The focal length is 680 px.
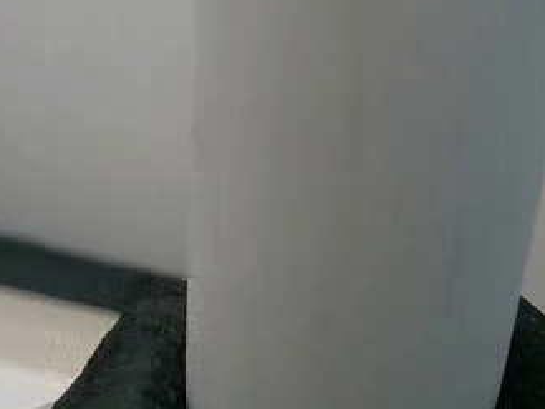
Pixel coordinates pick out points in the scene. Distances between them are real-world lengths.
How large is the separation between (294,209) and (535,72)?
0.076 ft

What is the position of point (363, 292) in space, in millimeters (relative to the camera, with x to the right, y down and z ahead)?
(7, 7, 55)

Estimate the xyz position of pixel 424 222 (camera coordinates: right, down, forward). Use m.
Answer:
(0.012, 0.002, 0.055)

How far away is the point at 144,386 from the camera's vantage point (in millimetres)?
64

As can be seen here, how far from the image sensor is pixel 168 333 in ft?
0.237

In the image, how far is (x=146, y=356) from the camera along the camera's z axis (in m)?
0.068

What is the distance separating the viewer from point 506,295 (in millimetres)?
61

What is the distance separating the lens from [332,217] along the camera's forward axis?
54 mm

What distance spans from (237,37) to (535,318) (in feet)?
0.148

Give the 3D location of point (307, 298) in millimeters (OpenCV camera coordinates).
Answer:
(3, 8, 56)

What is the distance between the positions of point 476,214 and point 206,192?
24 mm

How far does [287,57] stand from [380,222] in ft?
0.050

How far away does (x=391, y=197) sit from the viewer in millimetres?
54

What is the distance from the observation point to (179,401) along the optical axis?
0.066 metres

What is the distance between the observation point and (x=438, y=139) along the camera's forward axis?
5.5 cm

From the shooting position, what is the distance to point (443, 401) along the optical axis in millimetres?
59
